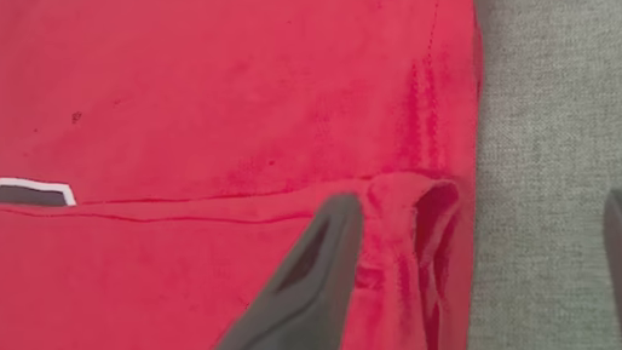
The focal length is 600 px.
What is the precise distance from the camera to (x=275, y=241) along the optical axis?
185 millimetres

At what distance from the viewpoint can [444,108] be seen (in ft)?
0.57

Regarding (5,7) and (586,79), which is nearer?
(586,79)

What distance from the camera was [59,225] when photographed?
23.0cm

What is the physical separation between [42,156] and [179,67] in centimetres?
6.0

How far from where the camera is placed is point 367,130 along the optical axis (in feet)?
0.60

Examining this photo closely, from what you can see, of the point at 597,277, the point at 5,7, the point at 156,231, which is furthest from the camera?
the point at 5,7

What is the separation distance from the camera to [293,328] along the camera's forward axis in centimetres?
8.5

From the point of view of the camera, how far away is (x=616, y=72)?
165 mm

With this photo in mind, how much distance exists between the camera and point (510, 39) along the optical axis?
0.19 m

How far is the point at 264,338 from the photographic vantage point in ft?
0.27

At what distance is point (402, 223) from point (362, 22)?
0.08m

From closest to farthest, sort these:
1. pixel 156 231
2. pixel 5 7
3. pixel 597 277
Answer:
pixel 597 277, pixel 156 231, pixel 5 7

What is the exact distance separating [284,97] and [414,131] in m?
0.05

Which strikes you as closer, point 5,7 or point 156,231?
point 156,231

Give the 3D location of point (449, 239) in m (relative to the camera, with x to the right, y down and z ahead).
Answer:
(0.038, 0.018, 0.163)

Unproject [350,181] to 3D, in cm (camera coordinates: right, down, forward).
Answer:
(1.2, 0.2, 17.9)

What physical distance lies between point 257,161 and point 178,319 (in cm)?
5.0

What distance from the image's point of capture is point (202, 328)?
188 mm

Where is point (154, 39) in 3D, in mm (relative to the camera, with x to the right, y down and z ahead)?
(-59, -54, 252)

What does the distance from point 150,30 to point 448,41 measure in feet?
0.43

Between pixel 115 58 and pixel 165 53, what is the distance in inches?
0.96

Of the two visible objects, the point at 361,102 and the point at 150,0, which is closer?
the point at 361,102
